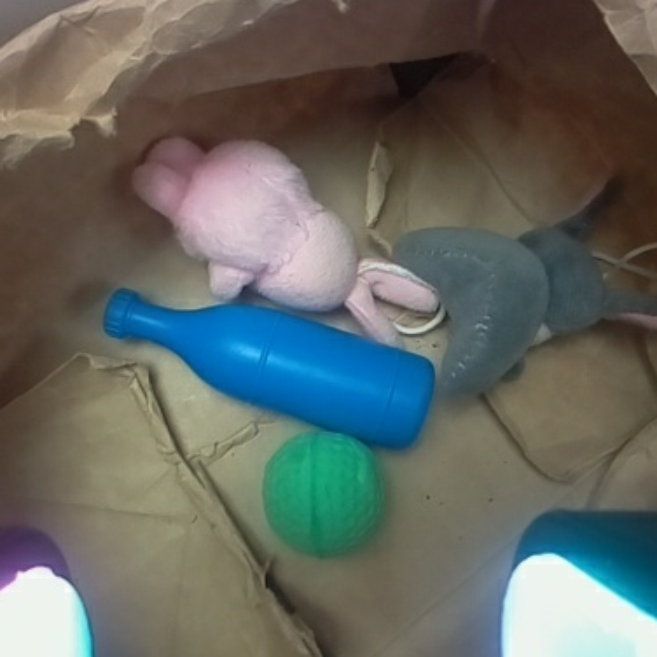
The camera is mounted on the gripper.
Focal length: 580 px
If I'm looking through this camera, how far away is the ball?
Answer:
The ball is at a depth of 16.9 centimetres.
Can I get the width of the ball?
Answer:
The true width of the ball is 3.7 centimetres.
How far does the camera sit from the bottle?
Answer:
The image puts the bottle at a depth of 18.3 centimetres.
